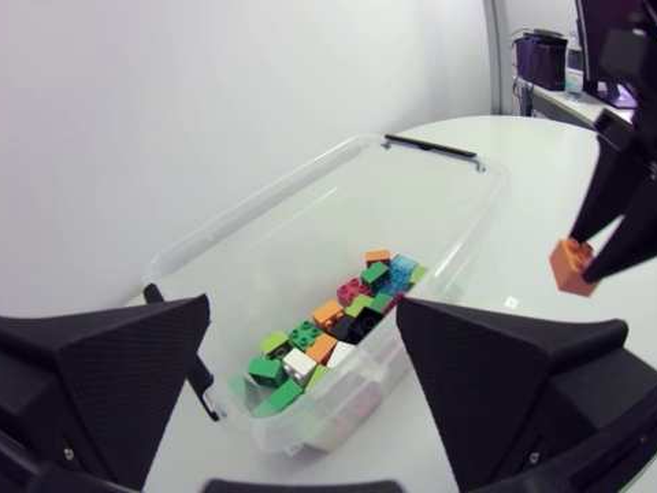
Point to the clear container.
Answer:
(289,206)

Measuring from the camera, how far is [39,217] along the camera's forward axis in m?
0.31

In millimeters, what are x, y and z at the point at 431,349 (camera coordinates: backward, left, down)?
(-84, -30, 30)

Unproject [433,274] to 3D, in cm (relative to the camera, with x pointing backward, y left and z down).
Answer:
(-16.9, -6.0, 1.6)

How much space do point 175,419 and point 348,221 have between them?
1.027 ft

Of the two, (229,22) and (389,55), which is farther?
(389,55)

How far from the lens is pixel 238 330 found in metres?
0.30

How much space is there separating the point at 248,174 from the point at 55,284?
16.04 inches

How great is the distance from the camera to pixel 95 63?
287 mm

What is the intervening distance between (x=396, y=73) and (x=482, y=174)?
62.9 cm

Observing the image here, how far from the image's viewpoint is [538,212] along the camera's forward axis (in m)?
0.44

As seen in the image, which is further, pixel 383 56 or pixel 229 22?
pixel 383 56

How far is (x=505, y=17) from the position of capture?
23.17 inches

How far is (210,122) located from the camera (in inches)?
18.23

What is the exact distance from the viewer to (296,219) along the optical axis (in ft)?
1.02

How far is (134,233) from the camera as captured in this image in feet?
1.44

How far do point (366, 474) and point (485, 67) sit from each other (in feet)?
4.95
